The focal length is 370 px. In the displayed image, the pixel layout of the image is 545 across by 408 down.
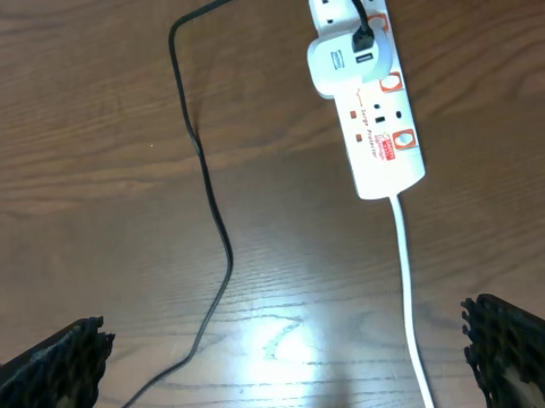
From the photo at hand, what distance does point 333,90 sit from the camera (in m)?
0.316

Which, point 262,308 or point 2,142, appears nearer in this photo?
point 262,308

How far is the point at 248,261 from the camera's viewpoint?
15.76 inches

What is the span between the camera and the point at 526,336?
7.2cm

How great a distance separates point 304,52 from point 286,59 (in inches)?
0.75

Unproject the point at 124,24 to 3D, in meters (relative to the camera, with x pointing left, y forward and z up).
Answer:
(0.159, 0.392, 0.193)

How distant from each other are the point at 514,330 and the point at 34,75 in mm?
499

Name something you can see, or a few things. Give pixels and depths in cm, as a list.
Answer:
- narrow white red-marked power strip (372, 102): 33.8 cm

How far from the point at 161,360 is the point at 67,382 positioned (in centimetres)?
38.5

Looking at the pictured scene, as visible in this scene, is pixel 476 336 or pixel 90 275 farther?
pixel 90 275

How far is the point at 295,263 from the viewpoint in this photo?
15.45 inches

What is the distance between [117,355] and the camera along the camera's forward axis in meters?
0.440

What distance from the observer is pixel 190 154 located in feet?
1.303

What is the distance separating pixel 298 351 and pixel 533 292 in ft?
0.797

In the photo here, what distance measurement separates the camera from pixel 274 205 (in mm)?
389

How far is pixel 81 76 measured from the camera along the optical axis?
1.333 ft

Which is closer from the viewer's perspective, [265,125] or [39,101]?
[265,125]

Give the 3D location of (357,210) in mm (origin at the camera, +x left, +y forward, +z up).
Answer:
(-86, 376, -6)
